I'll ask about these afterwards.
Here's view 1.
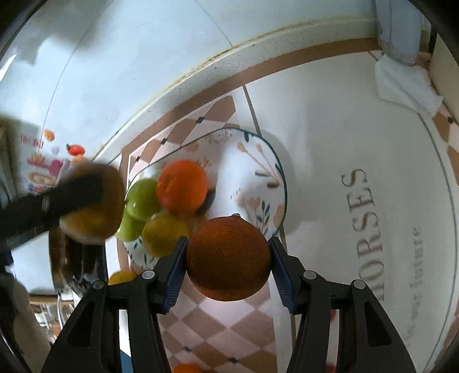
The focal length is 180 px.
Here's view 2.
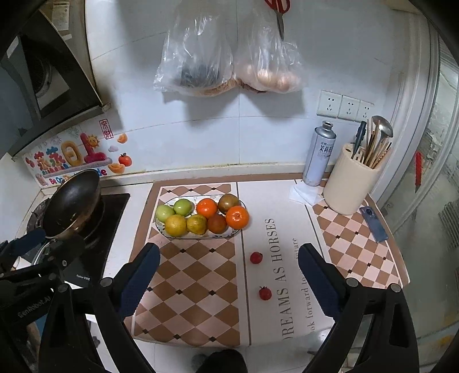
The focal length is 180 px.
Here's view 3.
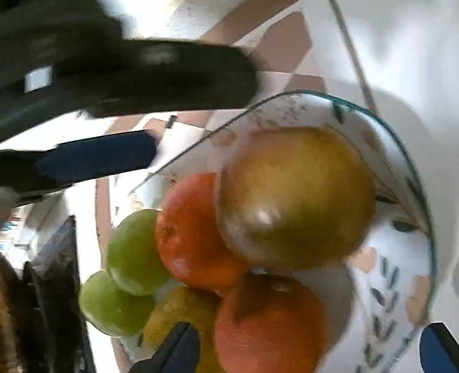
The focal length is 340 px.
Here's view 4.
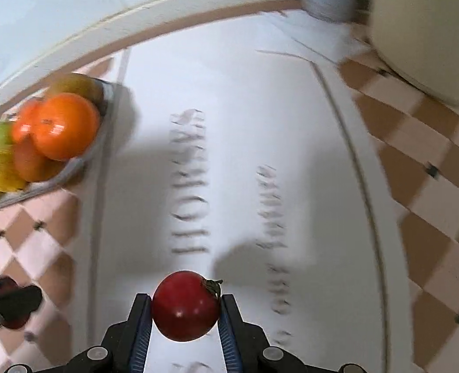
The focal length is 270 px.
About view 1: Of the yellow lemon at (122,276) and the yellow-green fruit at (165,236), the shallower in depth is the yellow-green fruit.
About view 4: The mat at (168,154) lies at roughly 234 millimeters from the camera.
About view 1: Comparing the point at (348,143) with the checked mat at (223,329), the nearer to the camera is the point at (348,143).
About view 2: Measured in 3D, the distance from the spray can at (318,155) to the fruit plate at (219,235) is 409 millimeters.
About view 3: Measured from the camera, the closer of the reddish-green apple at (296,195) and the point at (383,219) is the reddish-green apple at (296,195).
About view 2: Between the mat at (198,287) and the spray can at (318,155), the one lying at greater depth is the spray can.
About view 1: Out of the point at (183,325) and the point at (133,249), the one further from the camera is the point at (133,249).
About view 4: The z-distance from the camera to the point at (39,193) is 248 millimeters.
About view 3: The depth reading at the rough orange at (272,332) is 125 millimeters.
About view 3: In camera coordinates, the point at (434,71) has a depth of 141 millimeters.
